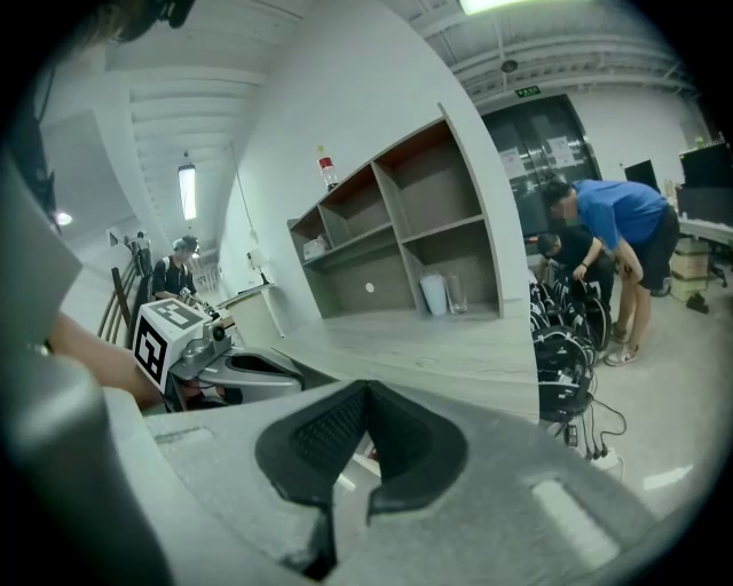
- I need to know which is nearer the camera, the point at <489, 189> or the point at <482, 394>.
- the point at <482, 394>
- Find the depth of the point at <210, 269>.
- ~400.3 cm
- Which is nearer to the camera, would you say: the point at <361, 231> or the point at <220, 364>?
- the point at <220, 364>
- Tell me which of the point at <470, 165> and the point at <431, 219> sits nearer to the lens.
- the point at <470, 165>
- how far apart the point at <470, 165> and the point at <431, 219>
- ~22.8 cm
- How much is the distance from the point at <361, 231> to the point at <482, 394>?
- ~72.0 cm
